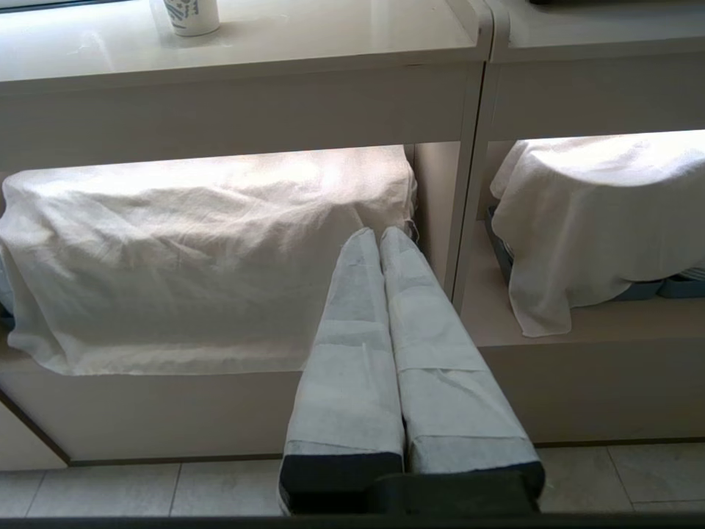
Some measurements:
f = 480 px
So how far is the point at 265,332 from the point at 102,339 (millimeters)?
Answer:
298 mm
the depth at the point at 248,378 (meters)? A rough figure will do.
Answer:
0.84 m
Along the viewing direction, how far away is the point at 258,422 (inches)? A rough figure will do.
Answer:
38 in
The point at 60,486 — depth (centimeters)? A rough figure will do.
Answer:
106 cm
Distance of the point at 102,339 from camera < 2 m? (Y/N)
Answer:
Y
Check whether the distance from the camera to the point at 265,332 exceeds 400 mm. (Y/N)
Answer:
Y
